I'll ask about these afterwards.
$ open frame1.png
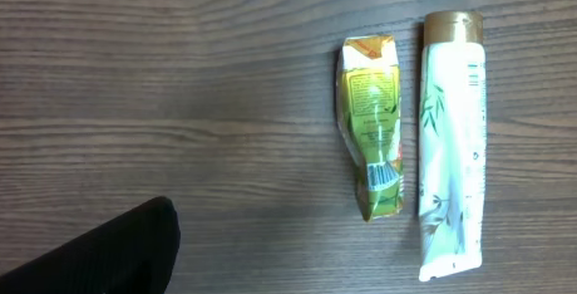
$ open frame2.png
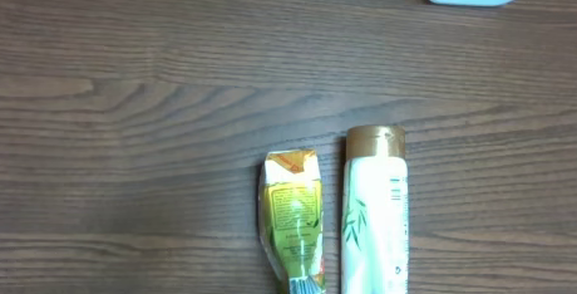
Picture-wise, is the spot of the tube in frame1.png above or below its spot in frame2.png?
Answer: Above
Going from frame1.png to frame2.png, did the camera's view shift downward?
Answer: No
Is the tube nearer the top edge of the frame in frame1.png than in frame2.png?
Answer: Yes
